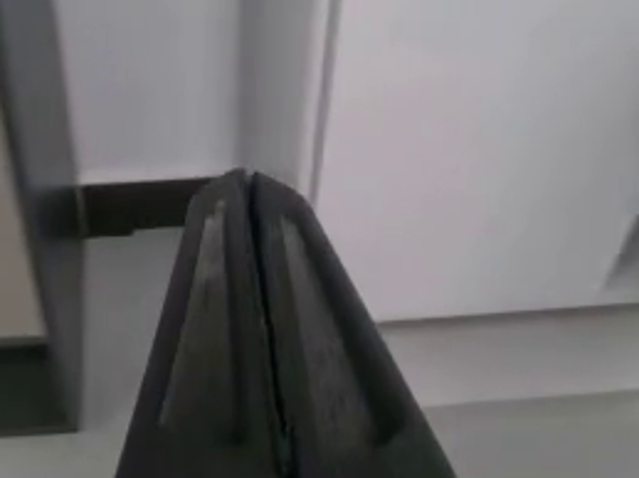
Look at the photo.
How far does the camera sit from the spot at pixel (484, 464)? Reply in plain English. -> The camera is separated from the spot at pixel (484, 464) by 70.9 cm.
Quick check: how far is the spot at pixel (334, 151) from the spot at pixel (576, 457)? Reply in plain English. -> The distance from the spot at pixel (334, 151) to the spot at pixel (576, 457) is 38.7 cm.
What distance is the spot at pixel (521, 195) from the camera at? Reply in plain English. -> The camera sees the spot at pixel (521, 195) at a depth of 56.2 cm.
From where this photo was taken, how far away is the spot at pixel (576, 457)? Reply in plain English. -> The depth of the spot at pixel (576, 457) is 72.6 cm.
I want the depth gap: how far behind the spot at pixel (3, 104) is the spot at pixel (541, 304)? Reply in plain English. -> Subtracting the depth of the spot at pixel (3, 104) from that of the spot at pixel (541, 304) gives 23.3 cm.
